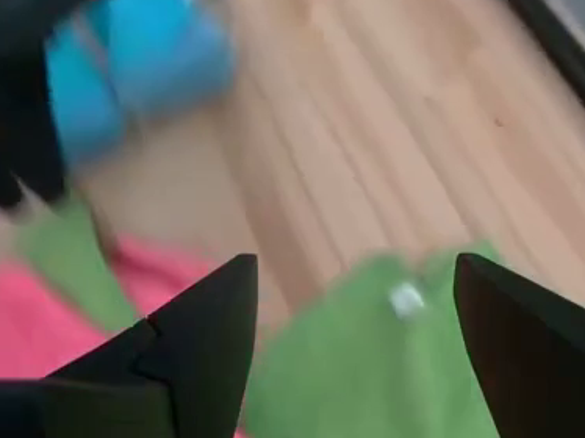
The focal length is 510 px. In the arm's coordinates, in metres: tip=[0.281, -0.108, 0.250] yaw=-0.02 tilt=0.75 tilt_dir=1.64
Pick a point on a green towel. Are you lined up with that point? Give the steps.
Green towel: at (363, 391)
Spot straight below the gripper: (363, 352)
Offset right in the picture ≈ -0.001 m
Offset up in the picture ≈ -0.024 m
Picture right, in the arm's axes = (cos(yaw), sin(yaw)) = (cos(-0.02), sin(-0.02)) = (1.000, -0.020)
Picture up, in the arm's axes = (-sin(yaw), cos(yaw)) = (0.020, 1.000)
Move = offset right × picture right + offset up × picture up = -0.001 × (1.000, -0.020) + (-0.024) × (0.020, 1.000) = (-0.001, -0.024) m
Goal = tip + move = (0.281, -0.108) + (-0.001, -0.024) = (0.280, -0.132) m
Distance to move = √((-0.001)² + (-0.024)²) = 0.024 m
Lined up (within 0.02 m)? 0.024 ≥ 0.02, so no
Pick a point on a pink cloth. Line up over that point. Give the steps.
Pink cloth: at (19, 333)
Spot straight below the gripper: (363, 352)
Offset right in the picture ≈ -0.212 m
Offset up in the picture ≈ 0.009 m
Picture right, in the arm's axes = (cos(yaw), sin(yaw)) = (cos(-0.02), sin(-0.02)) = (1.000, -0.020)
Picture up, in the arm's axes = (-sin(yaw), cos(yaw)) = (0.020, 1.000)
Move = offset right × picture right + offset up × picture up = -0.212 × (1.000, -0.020) + 0.009 × (0.020, 1.000) = (-0.212, 0.013) m
Goal = tip + move = (0.281, -0.108) + (-0.212, 0.013) = (0.069, -0.095) m
Distance to move = √((-0.212)² + 0.013²) = 0.212 m
Lined up to begin with (within 0.02 m)? 0.212 ≥ 0.02, so no
